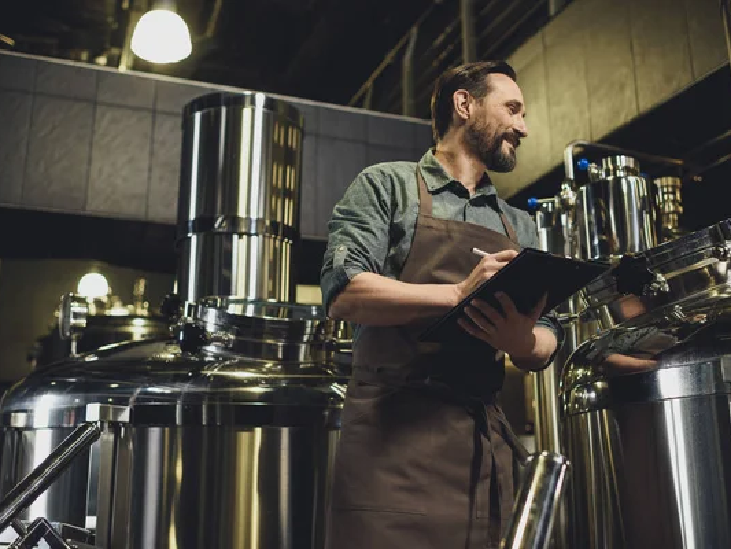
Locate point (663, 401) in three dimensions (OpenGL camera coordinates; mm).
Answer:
(669, -285, -1932)

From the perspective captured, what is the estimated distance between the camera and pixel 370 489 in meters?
1.62

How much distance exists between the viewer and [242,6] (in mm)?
7558

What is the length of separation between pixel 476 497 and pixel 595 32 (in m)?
4.01

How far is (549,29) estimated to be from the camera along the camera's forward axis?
18.0 ft

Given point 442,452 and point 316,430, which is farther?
point 316,430

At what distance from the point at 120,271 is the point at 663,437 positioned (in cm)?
648

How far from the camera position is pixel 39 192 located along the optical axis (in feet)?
18.7

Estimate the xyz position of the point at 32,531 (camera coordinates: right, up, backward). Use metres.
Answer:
(-0.78, -0.60, -2.04)

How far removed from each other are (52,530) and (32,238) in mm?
4844

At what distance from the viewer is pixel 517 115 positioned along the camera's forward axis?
196 centimetres

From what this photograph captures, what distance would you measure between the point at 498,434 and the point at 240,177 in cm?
284

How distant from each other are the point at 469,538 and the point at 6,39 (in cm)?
699

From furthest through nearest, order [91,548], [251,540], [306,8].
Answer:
[306,8]
[251,540]
[91,548]

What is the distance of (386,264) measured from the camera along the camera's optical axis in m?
1.81

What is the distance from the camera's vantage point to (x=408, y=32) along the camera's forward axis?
7.78 metres

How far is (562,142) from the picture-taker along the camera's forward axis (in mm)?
5309

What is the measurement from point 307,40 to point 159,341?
171 inches

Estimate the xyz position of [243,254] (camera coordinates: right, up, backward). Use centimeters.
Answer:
(-59, 10, -420)

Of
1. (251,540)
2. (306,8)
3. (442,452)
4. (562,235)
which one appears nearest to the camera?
(442,452)

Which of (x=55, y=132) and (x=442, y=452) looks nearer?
(x=442, y=452)

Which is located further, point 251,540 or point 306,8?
point 306,8

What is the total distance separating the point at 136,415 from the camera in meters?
2.89
